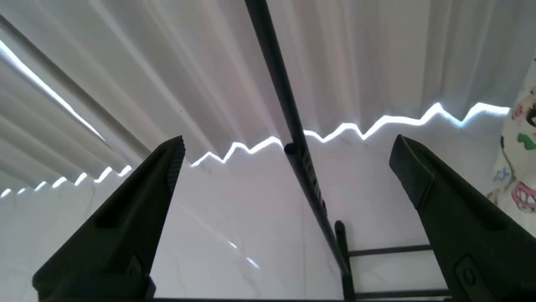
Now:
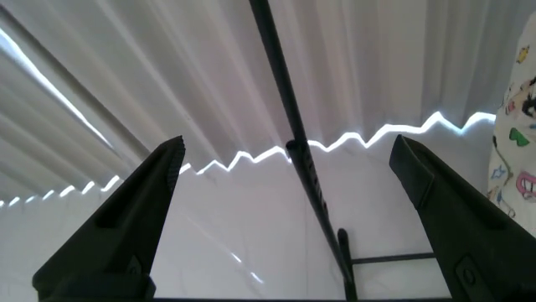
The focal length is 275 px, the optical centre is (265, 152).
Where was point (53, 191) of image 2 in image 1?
[45, 182]
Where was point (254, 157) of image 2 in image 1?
[249, 148]
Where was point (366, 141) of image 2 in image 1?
[363, 132]
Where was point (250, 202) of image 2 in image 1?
[247, 194]
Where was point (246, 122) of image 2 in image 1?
[242, 113]
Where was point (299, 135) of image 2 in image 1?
[298, 138]
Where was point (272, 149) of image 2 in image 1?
[268, 140]
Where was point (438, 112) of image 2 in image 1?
[438, 104]
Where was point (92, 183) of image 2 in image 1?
[85, 174]
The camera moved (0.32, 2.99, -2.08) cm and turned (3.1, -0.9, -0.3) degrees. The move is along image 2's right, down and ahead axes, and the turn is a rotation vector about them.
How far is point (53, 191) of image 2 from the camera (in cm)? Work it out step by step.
In image 1: (45, 182)
Lens distortion: small
Without the rotation = (45, 182) rotated by (-3.1, 0.9, 0.3) degrees = (50, 196)
Shift in y = 196 - 191 = 5 px, too small to triangulate
Estimated depth ≈ 174.9 cm
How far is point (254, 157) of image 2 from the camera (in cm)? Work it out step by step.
In image 1: (249, 148)
Lens distortion: small
Without the rotation = (249, 148) rotated by (-3.1, 0.9, 0.3) degrees = (253, 163)
Shift in y = 163 - 157 = 6 px, too small to triangulate
Estimated depth ≈ 144.2 cm
